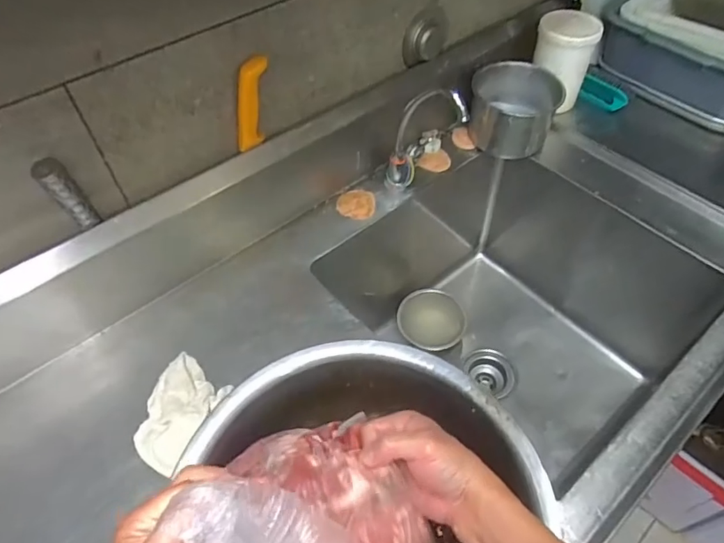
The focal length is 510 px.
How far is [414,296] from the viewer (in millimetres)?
1159

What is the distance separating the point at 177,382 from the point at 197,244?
0.244 metres

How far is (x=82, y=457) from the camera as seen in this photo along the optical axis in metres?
0.673

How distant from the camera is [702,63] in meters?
0.954

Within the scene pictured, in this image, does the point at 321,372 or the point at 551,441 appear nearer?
the point at 321,372

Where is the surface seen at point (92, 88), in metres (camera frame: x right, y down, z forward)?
(-0.316, -0.214, 0.605)

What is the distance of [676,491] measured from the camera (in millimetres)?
1229

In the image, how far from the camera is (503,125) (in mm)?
982

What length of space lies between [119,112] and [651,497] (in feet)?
4.833

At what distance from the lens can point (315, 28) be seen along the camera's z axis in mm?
767

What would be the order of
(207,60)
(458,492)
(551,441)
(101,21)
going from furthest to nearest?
(551,441) > (207,60) > (101,21) > (458,492)

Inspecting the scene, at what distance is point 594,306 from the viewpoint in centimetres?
116.2

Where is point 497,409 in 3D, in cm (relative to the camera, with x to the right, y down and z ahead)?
(14.8, 15.1, 54.9)

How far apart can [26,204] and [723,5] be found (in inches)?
49.91

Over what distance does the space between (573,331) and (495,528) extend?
2.823ft

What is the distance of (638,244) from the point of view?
0.986m

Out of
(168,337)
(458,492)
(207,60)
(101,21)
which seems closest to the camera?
(458,492)

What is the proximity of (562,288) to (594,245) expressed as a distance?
0.170m

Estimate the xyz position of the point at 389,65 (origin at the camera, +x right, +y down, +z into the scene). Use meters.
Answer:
(0.049, -0.364, 0.897)

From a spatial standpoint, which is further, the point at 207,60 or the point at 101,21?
the point at 207,60

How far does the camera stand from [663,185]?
3.079 ft

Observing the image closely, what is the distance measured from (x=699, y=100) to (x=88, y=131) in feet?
3.551
